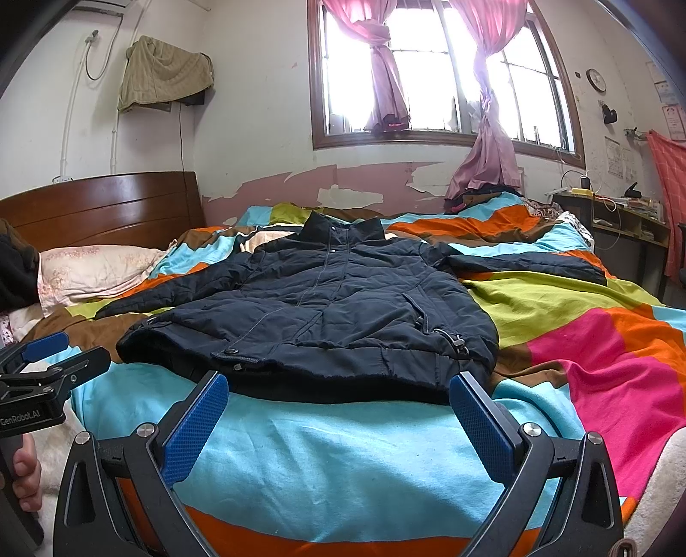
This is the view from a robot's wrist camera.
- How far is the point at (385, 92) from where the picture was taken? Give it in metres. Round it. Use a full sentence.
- The point at (385, 92) has a depth from the camera of 1.09 metres.
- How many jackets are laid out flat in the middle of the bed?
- There is one jacket laid out there.
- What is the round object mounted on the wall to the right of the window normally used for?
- Telling the time
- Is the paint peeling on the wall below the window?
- Yes, it's peeling
